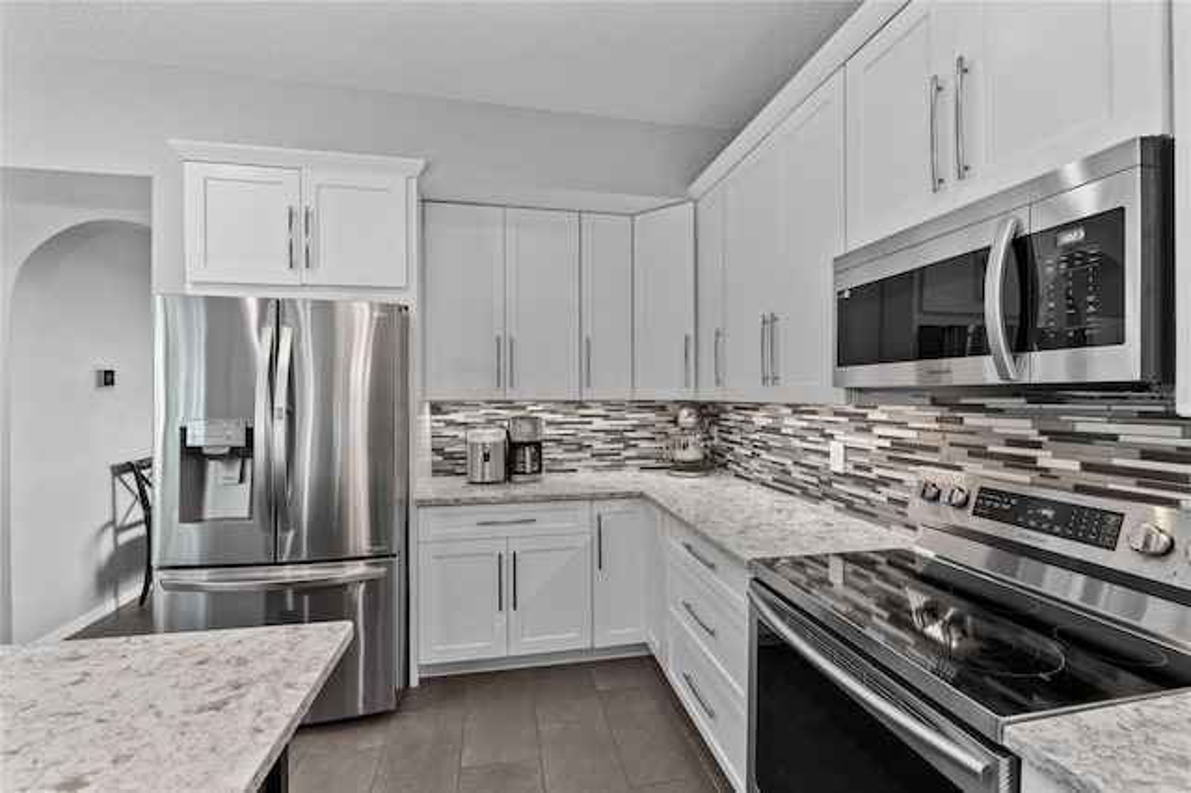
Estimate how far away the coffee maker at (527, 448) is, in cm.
308.4
